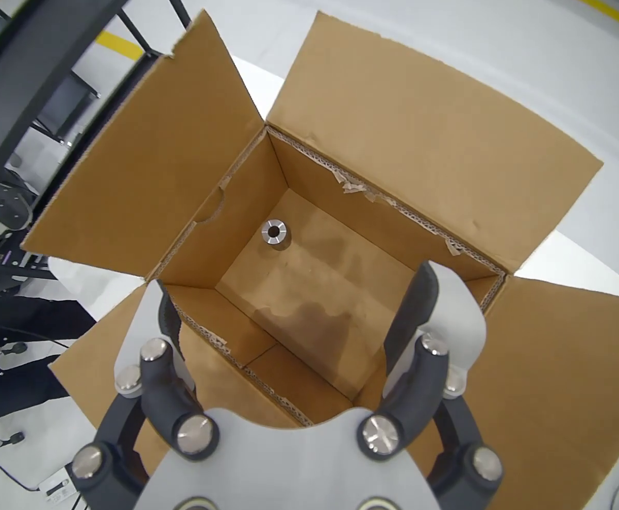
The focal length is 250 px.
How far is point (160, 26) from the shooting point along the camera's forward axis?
1.38m

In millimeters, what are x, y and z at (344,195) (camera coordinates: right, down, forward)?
(41, -72, 323)

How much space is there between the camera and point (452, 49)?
1.19 m

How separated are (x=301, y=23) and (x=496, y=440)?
1.79 m

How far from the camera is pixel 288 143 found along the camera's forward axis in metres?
0.29

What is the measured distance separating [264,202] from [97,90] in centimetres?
178.5

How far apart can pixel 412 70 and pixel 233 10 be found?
5.739ft

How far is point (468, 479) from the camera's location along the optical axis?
0.213ft

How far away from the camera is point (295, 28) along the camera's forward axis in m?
1.30

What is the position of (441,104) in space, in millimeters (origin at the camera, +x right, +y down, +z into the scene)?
(124, -140, 236)

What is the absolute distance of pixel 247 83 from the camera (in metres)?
0.51

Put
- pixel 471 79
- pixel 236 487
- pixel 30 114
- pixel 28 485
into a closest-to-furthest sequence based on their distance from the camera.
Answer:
1. pixel 236 487
2. pixel 471 79
3. pixel 30 114
4. pixel 28 485

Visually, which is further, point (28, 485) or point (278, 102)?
point (28, 485)

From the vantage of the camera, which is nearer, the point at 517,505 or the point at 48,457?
the point at 517,505

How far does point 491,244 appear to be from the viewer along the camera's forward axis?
243 millimetres

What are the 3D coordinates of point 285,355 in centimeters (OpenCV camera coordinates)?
(-3.9, 15.1, 36.7)

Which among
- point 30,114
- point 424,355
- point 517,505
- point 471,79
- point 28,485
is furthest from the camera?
point 28,485

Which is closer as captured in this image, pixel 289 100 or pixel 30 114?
pixel 289 100

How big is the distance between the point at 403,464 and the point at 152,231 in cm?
27.8

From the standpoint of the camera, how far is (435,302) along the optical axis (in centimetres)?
8.8

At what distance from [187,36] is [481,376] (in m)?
0.37

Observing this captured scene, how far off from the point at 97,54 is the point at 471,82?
2185 millimetres

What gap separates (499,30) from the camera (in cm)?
117.2
